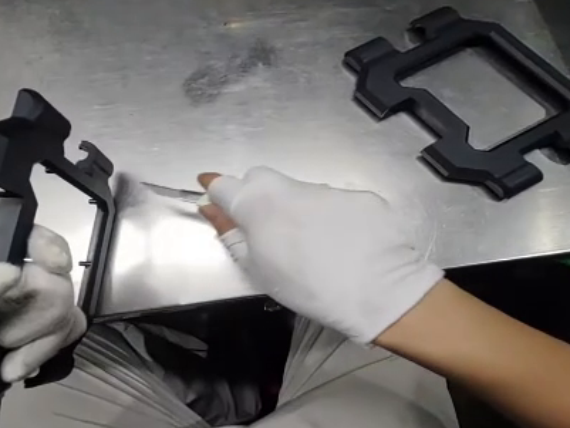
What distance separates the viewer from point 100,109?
14.33 inches

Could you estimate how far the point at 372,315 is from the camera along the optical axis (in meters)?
0.218

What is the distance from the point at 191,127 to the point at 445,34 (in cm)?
21.6

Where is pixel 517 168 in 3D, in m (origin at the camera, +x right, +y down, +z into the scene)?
(0.163, -0.041, 0.339)

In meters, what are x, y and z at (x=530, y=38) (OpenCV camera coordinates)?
(0.197, -0.185, 0.402)

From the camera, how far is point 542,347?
232 millimetres

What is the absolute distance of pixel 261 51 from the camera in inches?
15.18

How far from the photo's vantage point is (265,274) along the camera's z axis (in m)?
0.237

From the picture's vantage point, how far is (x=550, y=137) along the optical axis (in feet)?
1.145

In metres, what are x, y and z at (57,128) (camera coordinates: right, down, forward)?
(-0.120, -0.058, 0.245)

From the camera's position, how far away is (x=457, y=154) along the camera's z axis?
0.340 metres

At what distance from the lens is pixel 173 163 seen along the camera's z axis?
0.343 metres

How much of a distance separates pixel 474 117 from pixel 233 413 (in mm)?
582

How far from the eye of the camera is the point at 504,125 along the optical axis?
1.218 feet
